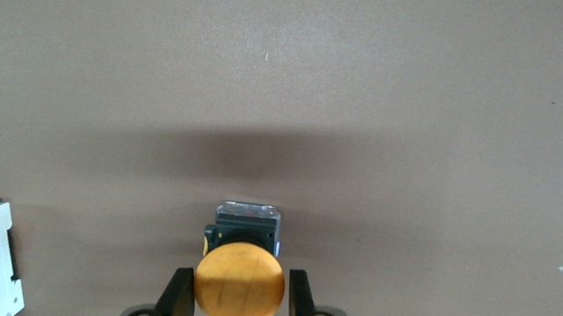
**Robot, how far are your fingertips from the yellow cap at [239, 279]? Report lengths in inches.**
~0.8 inches

